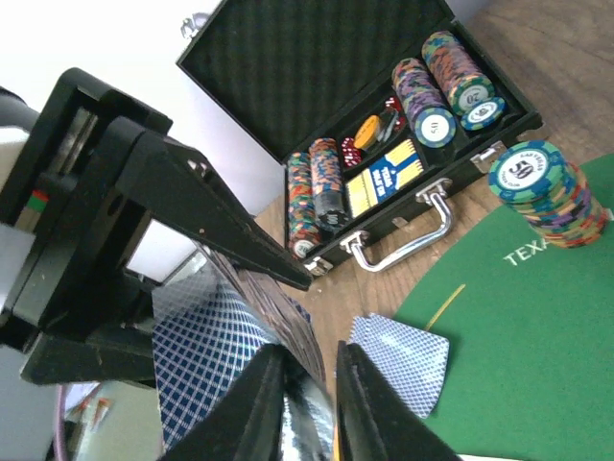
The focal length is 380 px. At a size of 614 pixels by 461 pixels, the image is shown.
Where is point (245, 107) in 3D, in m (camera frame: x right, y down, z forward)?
(-0.086, -0.177, 0.537)

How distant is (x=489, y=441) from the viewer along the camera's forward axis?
0.779 ft

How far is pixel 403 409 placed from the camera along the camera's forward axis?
0.06 meters

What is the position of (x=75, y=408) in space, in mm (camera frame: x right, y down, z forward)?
(-530, 410, 853)

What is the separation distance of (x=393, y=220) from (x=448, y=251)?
68 mm

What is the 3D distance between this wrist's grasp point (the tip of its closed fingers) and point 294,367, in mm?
11

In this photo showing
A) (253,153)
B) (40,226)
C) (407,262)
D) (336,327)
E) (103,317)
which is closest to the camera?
(40,226)

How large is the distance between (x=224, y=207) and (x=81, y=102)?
53 mm

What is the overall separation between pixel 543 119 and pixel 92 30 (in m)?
0.55

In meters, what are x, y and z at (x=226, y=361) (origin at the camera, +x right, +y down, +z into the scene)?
(-0.024, 0.040, 0.114)

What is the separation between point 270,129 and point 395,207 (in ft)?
0.88

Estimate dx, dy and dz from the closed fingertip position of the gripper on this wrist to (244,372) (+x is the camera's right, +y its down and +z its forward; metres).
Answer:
(-0.014, -0.005, -0.019)

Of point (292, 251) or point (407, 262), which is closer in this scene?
point (407, 262)

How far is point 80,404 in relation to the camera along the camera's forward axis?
84.0 cm

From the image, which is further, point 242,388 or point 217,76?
point 217,76

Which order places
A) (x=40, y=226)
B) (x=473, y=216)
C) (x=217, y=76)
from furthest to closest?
(x=217, y=76), (x=473, y=216), (x=40, y=226)

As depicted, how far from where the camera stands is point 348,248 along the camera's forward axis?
1.282ft

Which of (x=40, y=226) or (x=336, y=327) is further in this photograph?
(x=336, y=327)

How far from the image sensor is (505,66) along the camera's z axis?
0.38 m

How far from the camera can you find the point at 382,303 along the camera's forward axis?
1.175 feet

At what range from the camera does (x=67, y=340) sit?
117 mm

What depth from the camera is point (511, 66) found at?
0.38 m

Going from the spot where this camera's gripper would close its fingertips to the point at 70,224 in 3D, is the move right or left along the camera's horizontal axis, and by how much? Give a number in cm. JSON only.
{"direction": "left", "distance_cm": 7.2}

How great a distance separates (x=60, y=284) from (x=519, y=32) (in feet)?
1.54

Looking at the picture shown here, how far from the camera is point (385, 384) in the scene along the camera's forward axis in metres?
0.07

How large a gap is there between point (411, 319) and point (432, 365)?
0.05m

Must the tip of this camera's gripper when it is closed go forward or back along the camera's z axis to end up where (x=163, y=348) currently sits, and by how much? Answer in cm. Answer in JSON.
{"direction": "forward", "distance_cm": 3.1}
